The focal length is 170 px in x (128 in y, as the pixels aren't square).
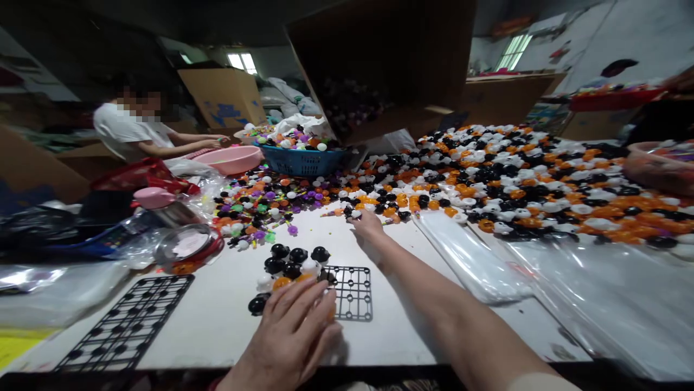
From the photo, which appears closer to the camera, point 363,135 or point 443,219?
point 443,219

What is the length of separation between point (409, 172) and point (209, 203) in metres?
0.836

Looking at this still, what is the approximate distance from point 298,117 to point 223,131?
1063 mm

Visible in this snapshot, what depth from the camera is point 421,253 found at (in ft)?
1.566

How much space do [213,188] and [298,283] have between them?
28.63 inches

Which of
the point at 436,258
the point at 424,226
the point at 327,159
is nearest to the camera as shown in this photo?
the point at 436,258

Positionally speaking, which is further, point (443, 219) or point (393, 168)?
point (393, 168)

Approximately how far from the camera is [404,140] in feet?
2.851

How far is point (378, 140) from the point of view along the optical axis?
0.840 metres

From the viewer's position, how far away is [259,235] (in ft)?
1.659

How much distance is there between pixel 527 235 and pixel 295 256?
2.005ft

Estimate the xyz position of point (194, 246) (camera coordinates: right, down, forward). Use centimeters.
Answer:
(-43.0, 19.2, 50.0)

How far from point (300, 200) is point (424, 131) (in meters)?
0.927

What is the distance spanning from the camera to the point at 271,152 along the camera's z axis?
636mm

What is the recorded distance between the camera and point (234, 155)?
3.004 feet

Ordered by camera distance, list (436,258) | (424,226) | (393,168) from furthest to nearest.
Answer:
(393,168)
(424,226)
(436,258)

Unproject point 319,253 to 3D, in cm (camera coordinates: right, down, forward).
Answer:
(-4.7, 15.8, 35.6)

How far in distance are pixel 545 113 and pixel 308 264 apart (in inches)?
115.07

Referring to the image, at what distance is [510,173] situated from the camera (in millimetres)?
655

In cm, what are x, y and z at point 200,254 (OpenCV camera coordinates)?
(-40.1, 21.9, 48.8)

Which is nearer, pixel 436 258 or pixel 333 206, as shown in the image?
pixel 436 258

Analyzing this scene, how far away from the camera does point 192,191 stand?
0.654 metres

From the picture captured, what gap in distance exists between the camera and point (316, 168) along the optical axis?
652 millimetres
